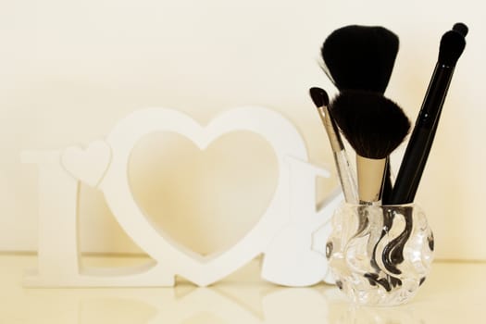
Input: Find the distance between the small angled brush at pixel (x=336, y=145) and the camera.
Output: 81.9 cm
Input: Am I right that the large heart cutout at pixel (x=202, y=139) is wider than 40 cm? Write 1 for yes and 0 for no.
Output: 0
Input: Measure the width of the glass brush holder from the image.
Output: 7.3 cm
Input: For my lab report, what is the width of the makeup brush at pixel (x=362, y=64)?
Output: 5.1 cm
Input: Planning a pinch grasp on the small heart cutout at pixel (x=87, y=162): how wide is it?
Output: 3.6 cm
